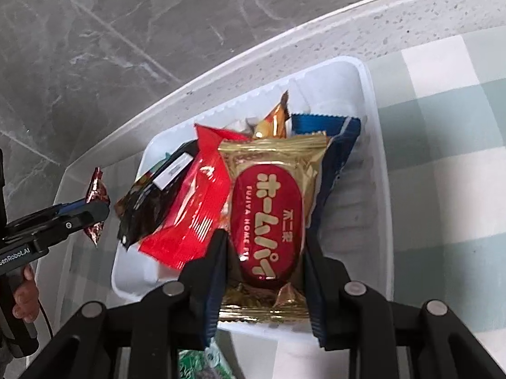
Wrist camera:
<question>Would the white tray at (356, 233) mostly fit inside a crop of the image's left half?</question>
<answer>No</answer>
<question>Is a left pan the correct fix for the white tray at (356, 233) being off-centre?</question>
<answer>No</answer>
